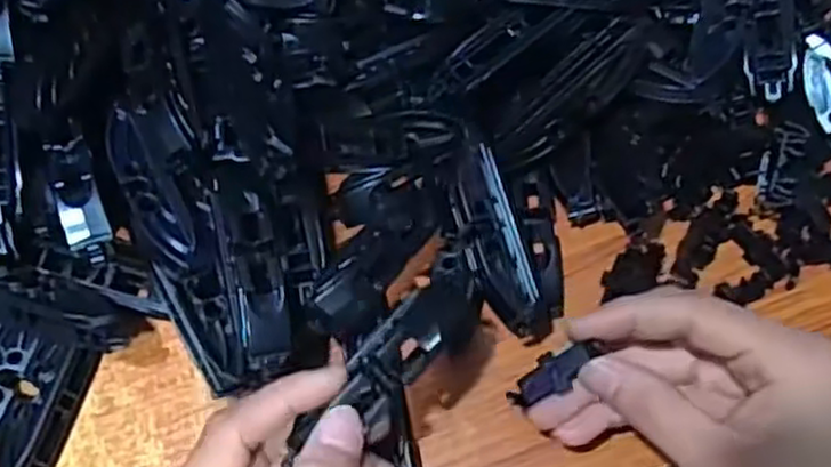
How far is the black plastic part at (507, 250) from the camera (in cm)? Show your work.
Endpoints: (487, 144), (520, 338)
Physical span ≈ 7.5 cm
Apparent span = sqrt((520 - 487)^2 + (338 - 144)^2) = 197 px
Focal length ≈ 840 px
Depth = focal length * physical span / apparent span = 840 * 7.5 / 197 = 32.0 cm
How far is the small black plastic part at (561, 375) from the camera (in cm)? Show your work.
Endpoints: (591, 340), (523, 409)
Physical span ≈ 3.3 cm
Apparent span = sqrt((591 - 523)^2 + (409 - 340)^2) = 97 px
Depth = focal length * physical span / apparent span = 840 * 3.3 / 97 = 28.6 cm
